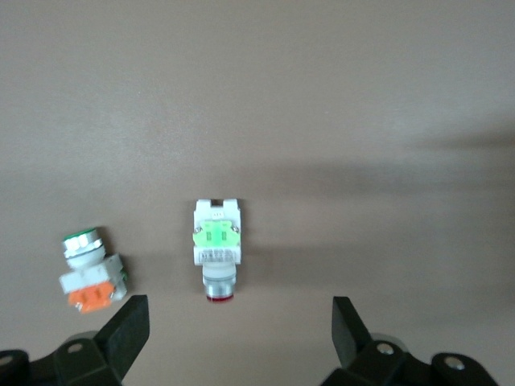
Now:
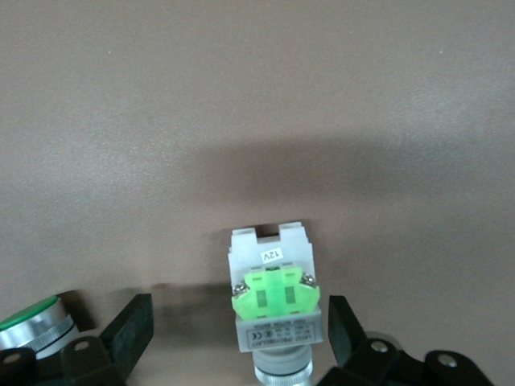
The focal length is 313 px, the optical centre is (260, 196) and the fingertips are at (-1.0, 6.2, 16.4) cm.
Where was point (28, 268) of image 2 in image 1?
[78, 210]
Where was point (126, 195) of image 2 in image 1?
[140, 174]
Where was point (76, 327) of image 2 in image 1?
[103, 246]
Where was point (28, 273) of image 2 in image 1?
[78, 212]
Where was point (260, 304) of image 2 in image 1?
[208, 239]
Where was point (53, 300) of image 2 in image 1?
[92, 229]
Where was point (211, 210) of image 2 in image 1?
[188, 188]
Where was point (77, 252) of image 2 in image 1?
[107, 204]
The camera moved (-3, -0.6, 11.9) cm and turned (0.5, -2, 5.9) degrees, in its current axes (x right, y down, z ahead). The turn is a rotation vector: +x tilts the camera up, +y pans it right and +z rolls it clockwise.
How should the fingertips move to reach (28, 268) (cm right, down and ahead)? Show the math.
In image 1: (78, 210)
Lens distortion: small
Without the rotation = (78, 210) rotated by (-0.5, 2, -5.9) degrees = (95, 230)
Shift in x = 95 - 28 = 67 px
Pixels from centre = 95 - 260 = -165 px
Depth = (focal length * move right - pixels from centre * move ahead) / shift = (313 * (-3) - (-165) * 11.9) / 67 = (-939 - (-1963.5)) / 67 = 1024.5 / 67 = 15.3 cm
Right of the camera = (x - centre x) * depth / focal length = (28 - 260) * 15.3 / 313 = -11.3 cm
Down from the camera = (y - centre y) * depth / focal length = (268 - 196) * 15.3 / 313 = 3.5 cm
Offset = (right, down, depth) - fingertips = (-11.3, 3.5, 15.3) - (-1.0, 6.2, 16.4) = (-10.3, -2.7, -1.1) cm
Is that point where the fingertips would close? no
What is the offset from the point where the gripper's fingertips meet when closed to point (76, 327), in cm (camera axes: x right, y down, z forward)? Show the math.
In image 1: (103, 246)
Lens distortion: small
Without the rotation = (103, 246) rotated by (-0.5, 2, -5.9) degrees = (122, 263)
Shift in y = 263 - 327 = -64 px
Pixels from centre = 263 - 196 = 67 px
Depth = (focal length * move down - pixels from centre * move ahead) / shift = (313 * (-0.6) - 67 * 11.9) / (-64) = (-187.8 - 797.3) / (-64) = -985.1 / (-64) = 15.4 cm
Right of the camera = (x - centre x) * depth / focal length = (76 - 260) * 15.4 / 313 = -9.1 cm
Down from the camera = (y - centre y) * depth / focal length = (327 - 196) * 15.4 / 313 = 6.4 cm
Offset = (right, down, depth) - fingertips = (-9.1, 6.4, 15.4) - (-1.0, 6.2, 16.4) = (-8.1, 0.2, -1.0) cm
Is that point where the fingertips would close? no
